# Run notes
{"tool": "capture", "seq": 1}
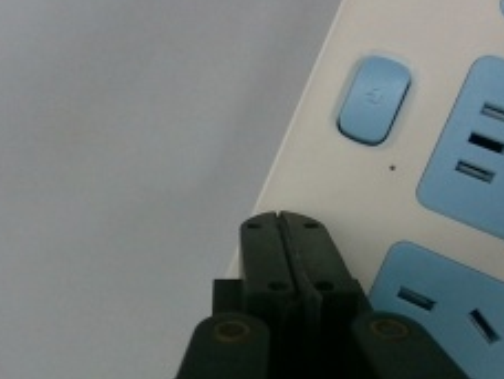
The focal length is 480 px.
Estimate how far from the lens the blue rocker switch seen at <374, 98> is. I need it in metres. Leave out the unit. 0.105
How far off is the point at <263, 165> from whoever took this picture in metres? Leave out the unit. 0.141
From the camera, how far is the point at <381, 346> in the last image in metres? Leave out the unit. 0.066
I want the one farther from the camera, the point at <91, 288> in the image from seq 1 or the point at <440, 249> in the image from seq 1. point at <91, 288> in the image from seq 1
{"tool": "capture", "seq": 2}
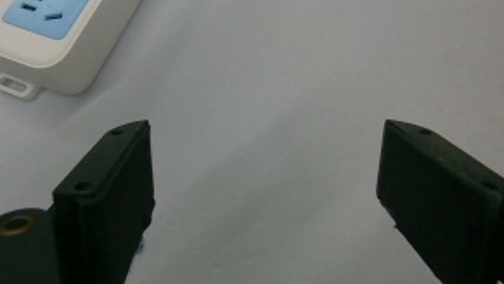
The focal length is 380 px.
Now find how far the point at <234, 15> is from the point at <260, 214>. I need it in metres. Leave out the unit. 0.104
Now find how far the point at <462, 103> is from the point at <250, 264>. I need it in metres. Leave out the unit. 0.122
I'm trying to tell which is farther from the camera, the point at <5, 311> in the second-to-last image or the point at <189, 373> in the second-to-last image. point at <5, 311> in the second-to-last image
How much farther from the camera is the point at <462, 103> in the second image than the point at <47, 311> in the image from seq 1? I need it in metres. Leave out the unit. 0.025
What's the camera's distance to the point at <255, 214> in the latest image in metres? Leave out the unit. 0.162
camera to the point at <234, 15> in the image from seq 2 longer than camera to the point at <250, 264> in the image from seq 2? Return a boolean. True
